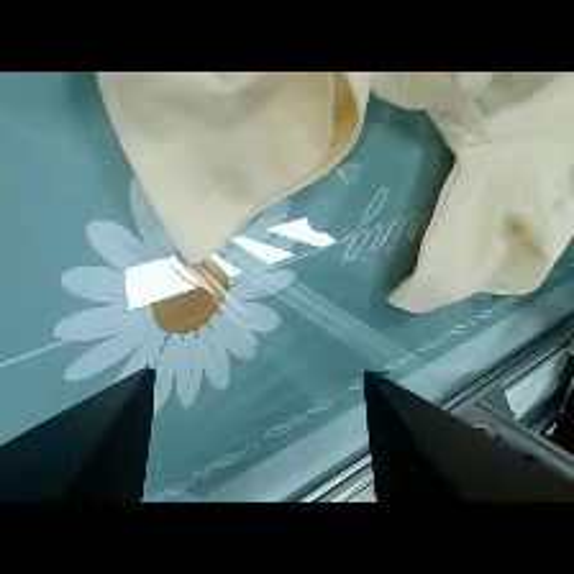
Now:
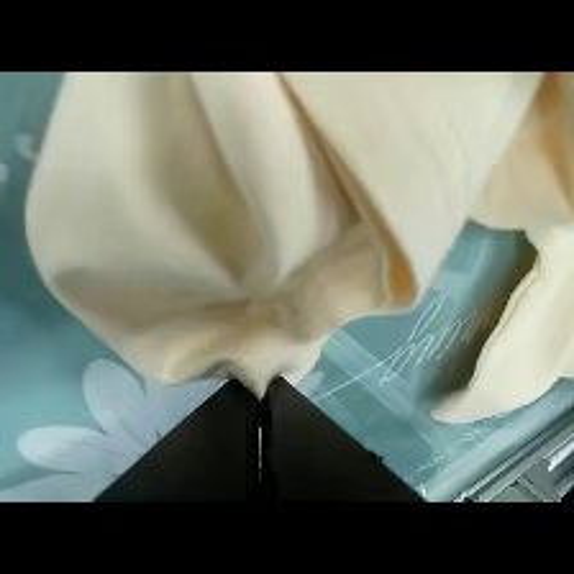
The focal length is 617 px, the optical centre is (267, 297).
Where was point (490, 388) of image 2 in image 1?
[432, 275]
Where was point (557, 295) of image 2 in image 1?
[478, 197]
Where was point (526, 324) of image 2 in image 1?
[456, 220]
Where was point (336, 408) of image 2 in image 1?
[307, 276]
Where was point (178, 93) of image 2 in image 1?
out of view
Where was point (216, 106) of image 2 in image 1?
out of view
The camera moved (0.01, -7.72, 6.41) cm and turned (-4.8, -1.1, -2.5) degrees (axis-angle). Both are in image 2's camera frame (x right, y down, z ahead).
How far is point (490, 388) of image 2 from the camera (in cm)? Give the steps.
In image 1: (432, 275)
Lens distortion: small
Corrected for the turn = (432, 275) rotated by (4.8, 1.1, 2.5) degrees = (448, 230)
Parallax in y = 230 - 388 = -158 px
Pixels from centre = 230 - 297 = -67 px
Depth = (focal length * move down - pixels from centre * move ahead) / parallax = (617 * (-7.72) - (-67) * 6.41) / (-158) = (-4763.24 - (-429.47)) / (-158) = -4333.77 / (-158) = 27.4 cm
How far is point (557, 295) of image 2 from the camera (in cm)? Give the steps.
In image 1: (478, 197)
Lens distortion: small
Corrected for the turn = (478, 197) rotated by (4.8, 1.1, 2.5) degrees = (500, 152)
Parallax in y = 152 - 295 = -143 px
Pixels from centre = 152 - 297 = -145 px
Depth = (focal length * move down - pixels from centre * move ahead) / parallax = (617 * (-7.72) - (-145) * 6.41) / (-143) = (-4763.24 - (-929.45)) / (-143) = -3833.79 / (-143) = 26.8 cm
